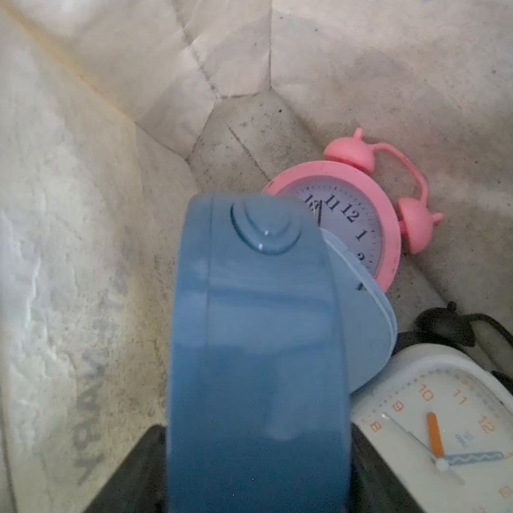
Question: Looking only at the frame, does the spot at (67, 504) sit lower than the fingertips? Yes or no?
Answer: yes

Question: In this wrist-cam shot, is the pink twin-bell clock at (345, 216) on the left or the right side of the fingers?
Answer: right

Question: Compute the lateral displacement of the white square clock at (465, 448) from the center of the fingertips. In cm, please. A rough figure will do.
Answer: right: 11 centimetres

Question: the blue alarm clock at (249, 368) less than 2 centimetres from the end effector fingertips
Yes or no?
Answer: no

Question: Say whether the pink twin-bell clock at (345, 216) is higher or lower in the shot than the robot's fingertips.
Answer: higher

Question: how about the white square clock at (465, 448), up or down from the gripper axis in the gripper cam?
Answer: down

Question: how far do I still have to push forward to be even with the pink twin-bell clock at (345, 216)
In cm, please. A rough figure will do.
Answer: 14 centimetres

